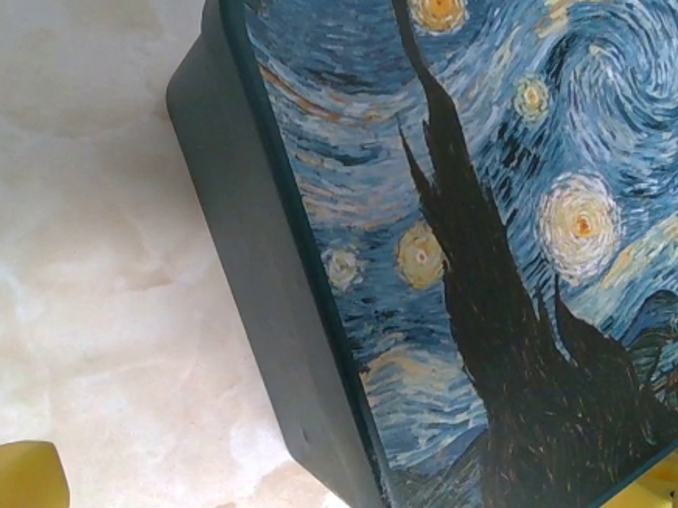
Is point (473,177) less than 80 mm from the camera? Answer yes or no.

no

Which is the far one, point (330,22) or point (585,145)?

point (585,145)

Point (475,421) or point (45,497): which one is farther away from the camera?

point (475,421)

